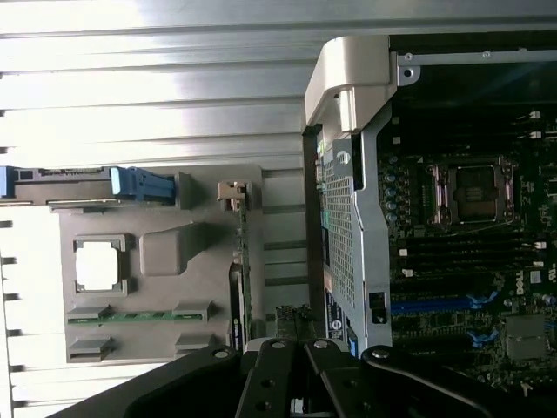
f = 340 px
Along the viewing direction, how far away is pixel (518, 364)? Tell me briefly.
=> Estimated at 37.2cm.
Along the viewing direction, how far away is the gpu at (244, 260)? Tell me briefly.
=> Estimated at 29.8cm.
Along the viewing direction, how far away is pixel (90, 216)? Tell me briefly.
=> Estimated at 36.5cm.
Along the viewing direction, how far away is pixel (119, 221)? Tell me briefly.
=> Estimated at 36.6cm.
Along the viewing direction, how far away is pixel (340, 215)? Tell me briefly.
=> Estimated at 26.9cm.
